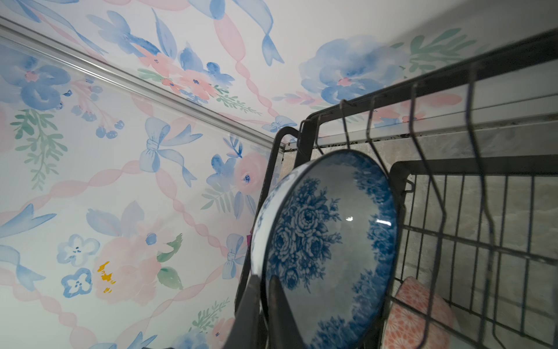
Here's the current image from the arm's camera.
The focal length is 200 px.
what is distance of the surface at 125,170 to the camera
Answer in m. around 0.504 m
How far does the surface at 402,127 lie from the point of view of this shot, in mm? around 366 mm
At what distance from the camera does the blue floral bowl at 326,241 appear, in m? around 0.141 m
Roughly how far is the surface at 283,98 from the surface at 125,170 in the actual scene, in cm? around 43.1 cm
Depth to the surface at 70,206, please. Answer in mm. around 448 mm
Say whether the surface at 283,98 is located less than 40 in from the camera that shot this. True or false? true
